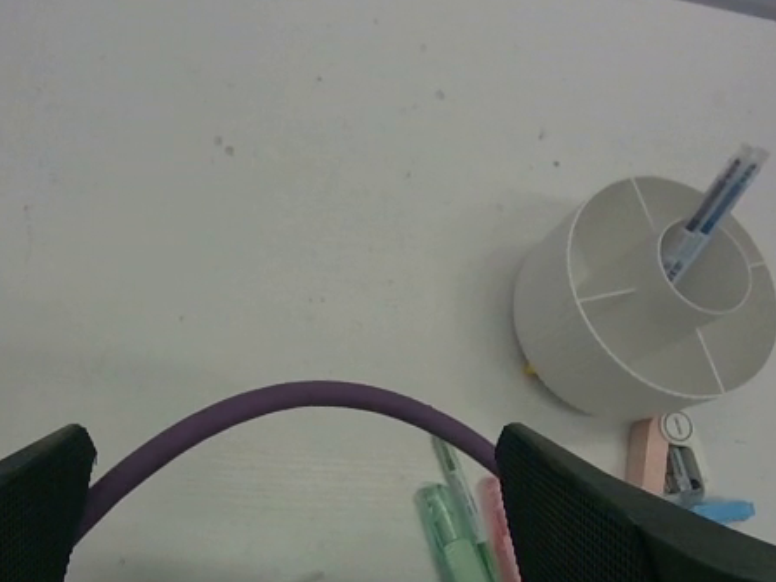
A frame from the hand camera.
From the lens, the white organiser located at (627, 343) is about 43.4 cm away.
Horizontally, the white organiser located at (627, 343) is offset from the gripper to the right.
